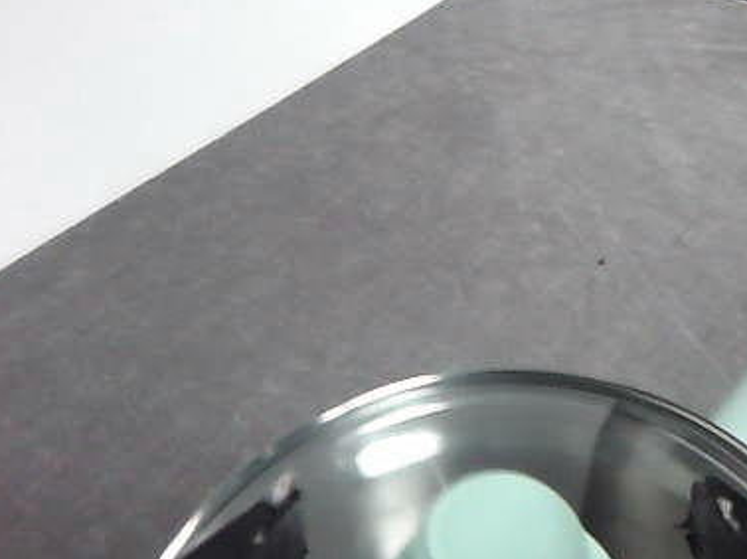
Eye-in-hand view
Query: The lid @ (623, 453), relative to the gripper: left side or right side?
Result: Right, as far as I can tell.
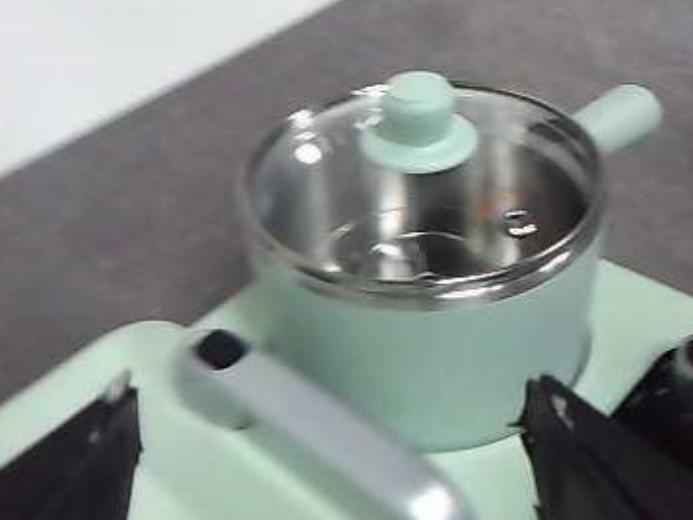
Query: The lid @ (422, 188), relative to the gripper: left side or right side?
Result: Right, as far as I can tell.
